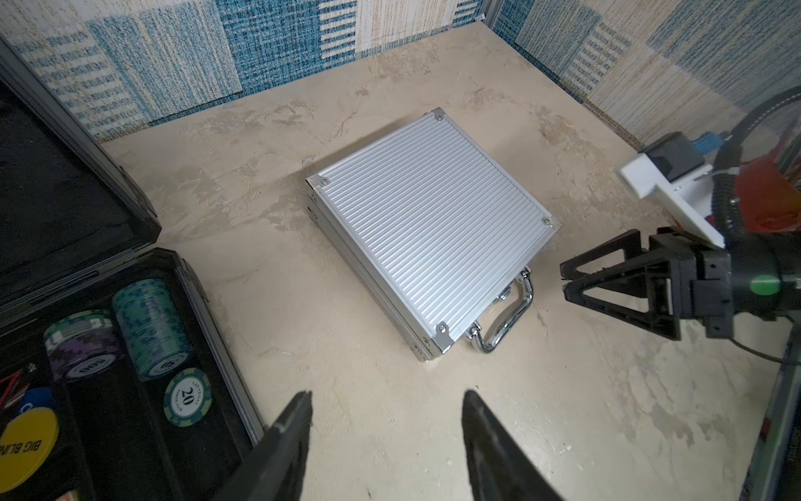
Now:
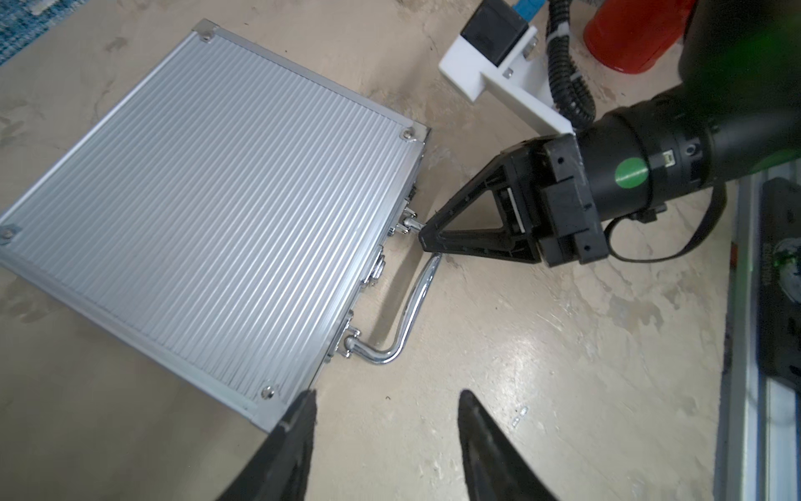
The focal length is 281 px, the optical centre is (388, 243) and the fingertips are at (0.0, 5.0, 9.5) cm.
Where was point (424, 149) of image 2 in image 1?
[553, 235]
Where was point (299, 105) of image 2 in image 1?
[484, 177]
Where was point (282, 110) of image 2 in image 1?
[474, 176]
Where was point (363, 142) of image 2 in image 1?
[519, 214]
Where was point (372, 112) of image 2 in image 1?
[527, 199]
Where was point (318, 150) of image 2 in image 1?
[490, 207]
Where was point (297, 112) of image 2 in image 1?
[482, 181]
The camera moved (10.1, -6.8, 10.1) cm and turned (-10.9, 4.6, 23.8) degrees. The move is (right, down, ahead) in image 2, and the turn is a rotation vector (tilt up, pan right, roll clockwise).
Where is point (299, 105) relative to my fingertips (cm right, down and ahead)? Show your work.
Same point in image 1: (484, 177)
Lens distortion: small
Corrected for the turn = (484, 177) rotated by (10.9, -4.6, -23.8) degrees = (419, 89)
Disparity in x = 419 - 299 = 120 px
Pixels from centre = 419 - 388 = 31 px
Depth = (focal length * move right - pixels from centre * move ahead) / disparity = (281 * 10.1 - 31 * 10.1) / 120 = (2838.1 - 313.1) / 120 = 2525 / 120 = 21.0 cm
Right of the camera ≈ -6.7 cm
Down from the camera ≈ -9.7 cm
From the fingertips = (right, down, depth) - fingertips = (-6.7, -9.7, 21.0) - (0.0, 5.0, 9.5) = (-6.7, -14.7, 11.5) cm
Between the fingers? no
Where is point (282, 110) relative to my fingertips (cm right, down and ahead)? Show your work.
Same point in image 1: (474, 176)
Lens distortion: small
Corrected for the turn = (474, 176) rotated by (10.9, -4.6, -23.8) degrees = (409, 92)
Disparity in x = 409 - 282 = 127 px
Pixels from centre = 409 - 388 = 21 px
Depth = (focal length * move right - pixels from centre * move ahead) / disparity = (281 * 10.1 - 21 * 10.1) / 127 = (2838.1 - 212.1) / 127 = 2626 / 127 = 20.7 cm
Right of the camera ≈ -7.8 cm
Down from the camera ≈ -9.2 cm
From the fingertips = (right, down, depth) - fingertips = (-7.8, -9.2, 20.7) - (0.0, 5.0, 9.5) = (-7.8, -14.2, 11.2) cm
Between the fingers? no
